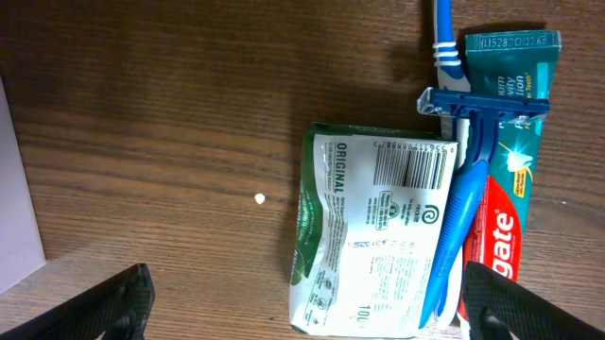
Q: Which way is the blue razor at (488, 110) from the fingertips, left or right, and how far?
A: The off-center distance of the blue razor at (488, 110) from the gripper centerline is 6.7 centimeters to the right.
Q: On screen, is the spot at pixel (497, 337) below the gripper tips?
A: Yes.
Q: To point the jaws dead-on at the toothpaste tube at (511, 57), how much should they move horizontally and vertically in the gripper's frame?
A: The sideways and vertical offset from the gripper's axis to the toothpaste tube at (511, 57) is 8.2 centimeters to the right and 6.2 centimeters up.
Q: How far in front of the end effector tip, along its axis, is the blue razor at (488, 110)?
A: In the gripper's forward direction, the gap from the tips to the blue razor at (488, 110) measures 3.5 centimeters.
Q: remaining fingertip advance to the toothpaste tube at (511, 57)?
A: The approach depth from the fingertips to the toothpaste tube at (511, 57) is about 5.5 centimeters.
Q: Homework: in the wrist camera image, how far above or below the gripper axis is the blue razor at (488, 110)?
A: Seen from the wrist camera, the blue razor at (488, 110) sits off the gripper axis vertically, at 4.5 centimeters up.
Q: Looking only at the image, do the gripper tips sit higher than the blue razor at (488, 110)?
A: No.
